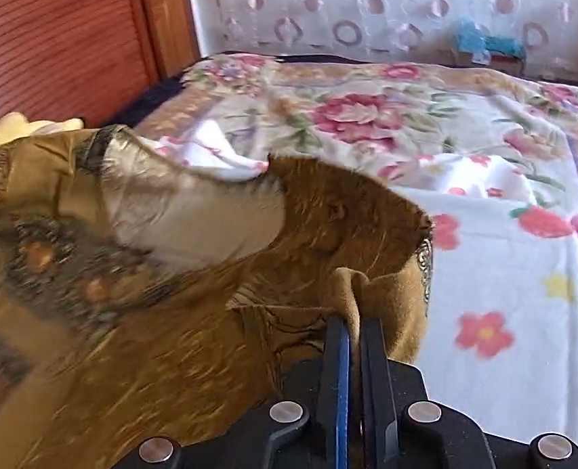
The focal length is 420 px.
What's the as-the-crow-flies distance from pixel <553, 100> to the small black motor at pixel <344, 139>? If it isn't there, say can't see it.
can't see it
